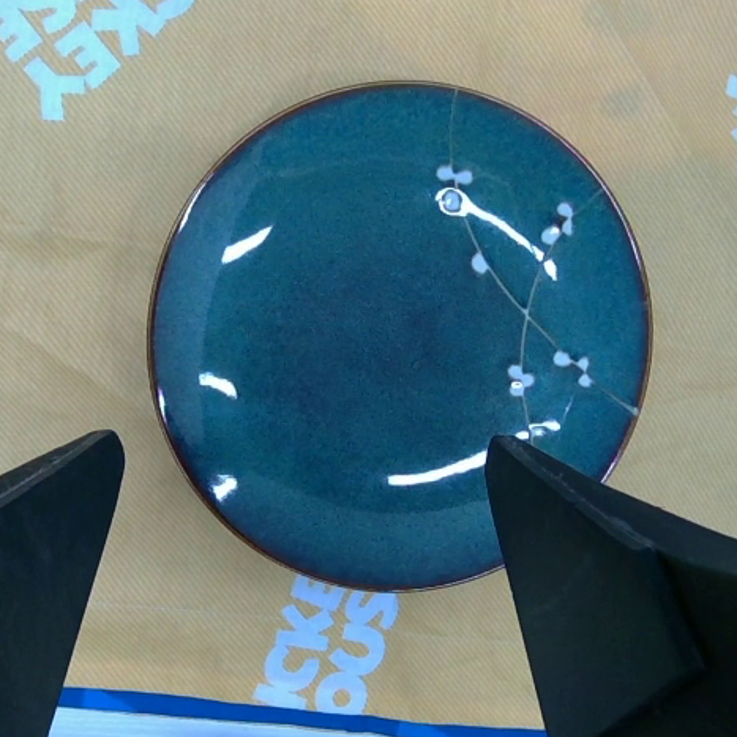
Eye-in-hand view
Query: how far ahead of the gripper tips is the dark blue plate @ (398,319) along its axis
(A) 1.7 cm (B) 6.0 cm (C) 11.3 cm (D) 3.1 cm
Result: (C)
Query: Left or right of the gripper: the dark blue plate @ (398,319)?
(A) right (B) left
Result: (A)
